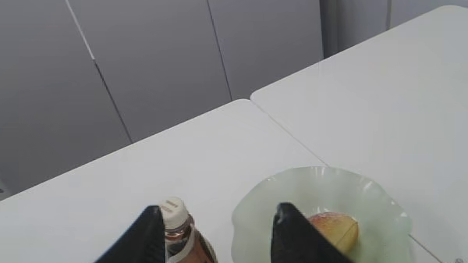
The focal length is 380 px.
- alignment offset from the gripper axis to the bread: Right: 6.0 inches, then down: 8.8 inches.
- gripper advance to level with the bread: 10.8 inches.
